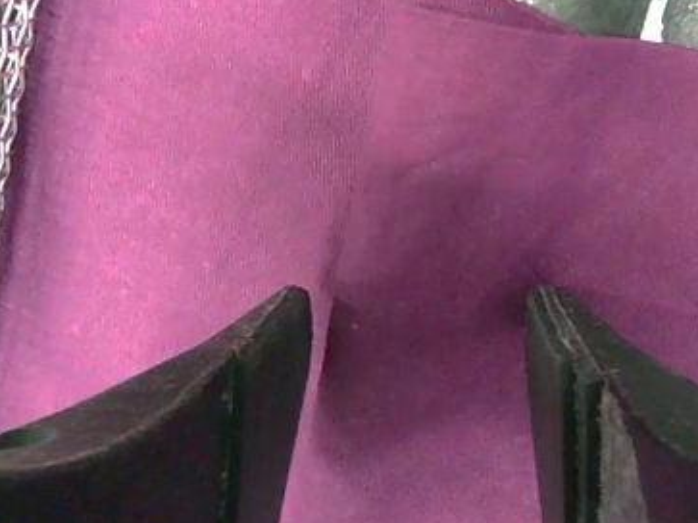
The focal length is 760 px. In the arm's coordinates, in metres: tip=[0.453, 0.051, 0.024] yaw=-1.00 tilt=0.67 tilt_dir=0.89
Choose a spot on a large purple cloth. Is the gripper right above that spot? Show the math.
Large purple cloth: at (277, 100)
Spot straight below the gripper: (425, 288)
Offset right in the image ≈ -0.030 m
Offset up in the image ≈ 0.037 m
Image right, in the arm's axes = (cos(yaw), sin(yaw)) = (cos(-1.00), sin(-1.00)) = (0.540, -0.841)
Image up, in the arm's axes = (-sin(yaw), cos(yaw)) = (0.841, 0.540)
Move = offset right × image right + offset up × image up = -0.030 × (0.540, -0.841) + 0.037 × (0.841, 0.540) = (0.015, 0.045) m
Target = tip + move = (0.453, 0.051) + (0.015, 0.045) = (0.468, 0.096) m
Distance to move = √(0.015² + 0.045²) = 0.047 m
Lined up (within 0.02 m)? 0.047 ≥ 0.02, so no
